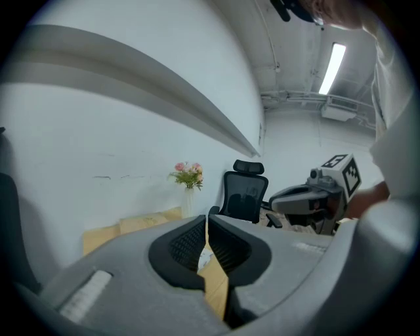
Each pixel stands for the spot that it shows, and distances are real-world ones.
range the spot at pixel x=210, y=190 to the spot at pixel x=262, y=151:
108 inches
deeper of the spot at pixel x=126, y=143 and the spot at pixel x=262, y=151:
the spot at pixel x=262, y=151
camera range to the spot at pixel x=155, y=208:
21 inches
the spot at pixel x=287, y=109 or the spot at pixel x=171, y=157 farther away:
the spot at pixel x=287, y=109
